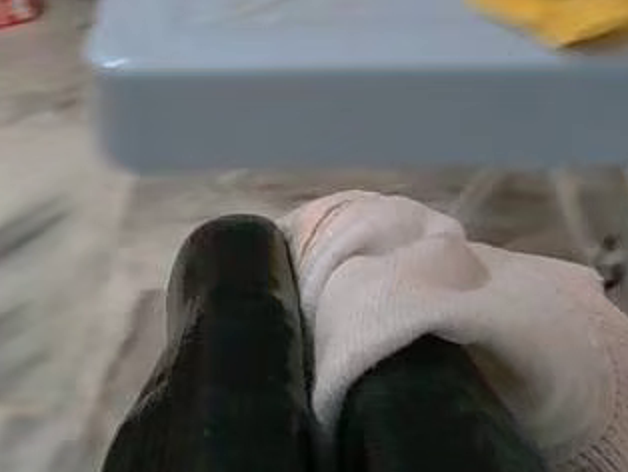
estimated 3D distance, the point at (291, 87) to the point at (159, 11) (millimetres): 64
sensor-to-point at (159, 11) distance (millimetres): 288
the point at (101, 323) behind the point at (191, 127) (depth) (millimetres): 824
